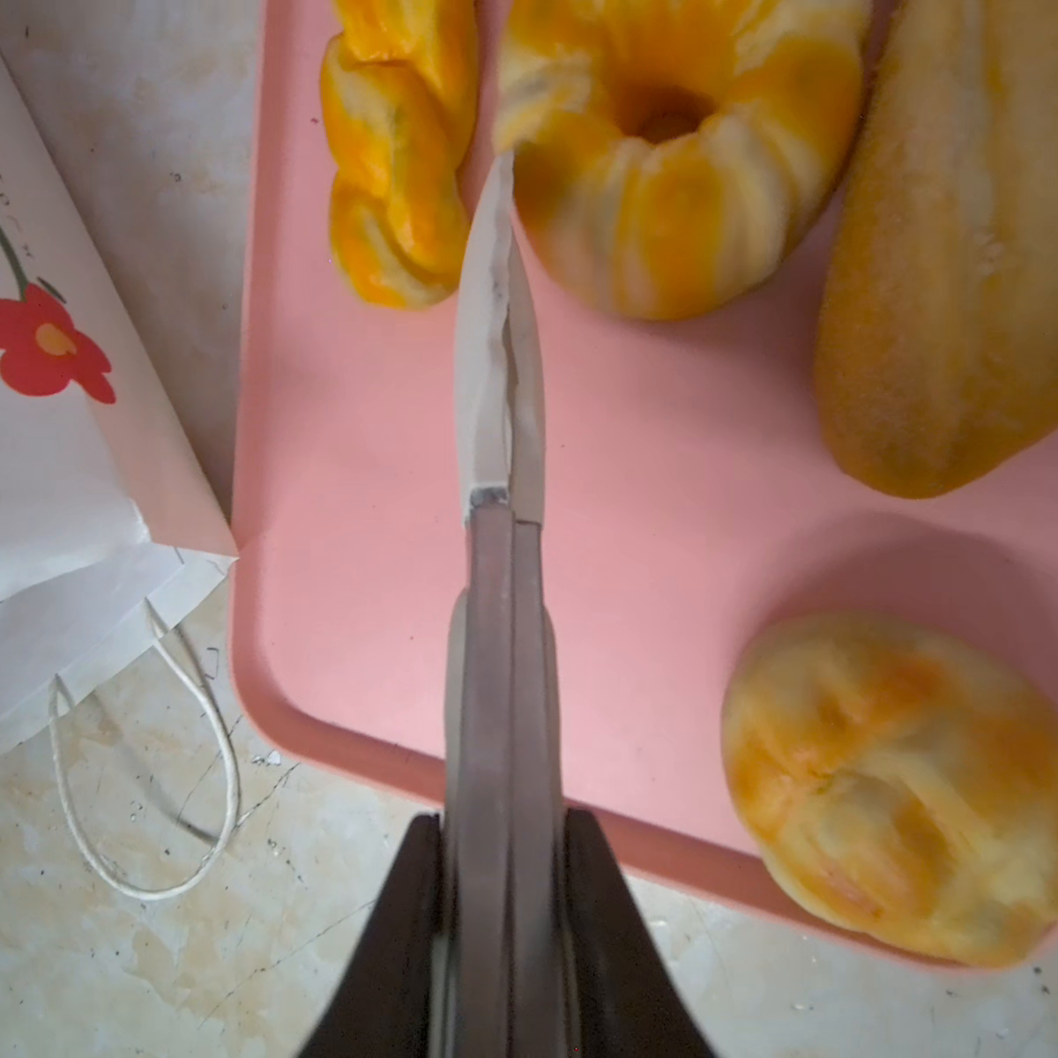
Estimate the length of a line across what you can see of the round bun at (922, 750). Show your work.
True span ≈ 6.7 cm
Endpoints: (856, 930), (962, 643)
Span in pixels = √((962 − 856)² + (930 − 643)²) = 306 px
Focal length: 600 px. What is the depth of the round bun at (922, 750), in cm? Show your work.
Distance from the camera = focal length × true span / span in pixels = 600 × 6.7 / 306 = 13.1 cm
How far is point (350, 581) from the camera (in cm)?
22.1
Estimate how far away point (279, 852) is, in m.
0.25
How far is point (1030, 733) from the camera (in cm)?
12.5
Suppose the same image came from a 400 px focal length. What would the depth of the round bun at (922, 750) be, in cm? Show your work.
Distance from the camera = focal length × true span / span in pixels = 400 × 6.7 / 306 = 8.8 cm
